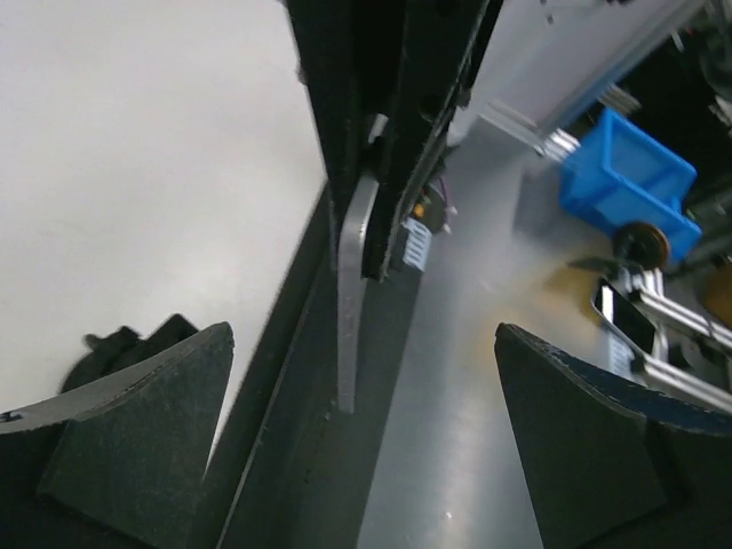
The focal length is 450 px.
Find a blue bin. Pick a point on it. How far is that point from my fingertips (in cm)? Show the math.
Where the fingertips would meet: pixel (363, 333), depth ≈ 14.9 cm
Blue bin: pixel (621, 180), depth ≈ 67.9 cm
Forward = object depth − fingertip depth = 67.9 − 14.9 = 53.0 cm
Right of the fingertips ≈ 38.8 cm
Down from the fingertips ≈ -17.2 cm
Total distance = √(forward² + right² + down²) = √(53.0² + 38.8² + (-17.2)²) = 67.9 cm
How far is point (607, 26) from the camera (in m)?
0.656
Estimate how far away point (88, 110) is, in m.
0.502
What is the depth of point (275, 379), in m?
0.477
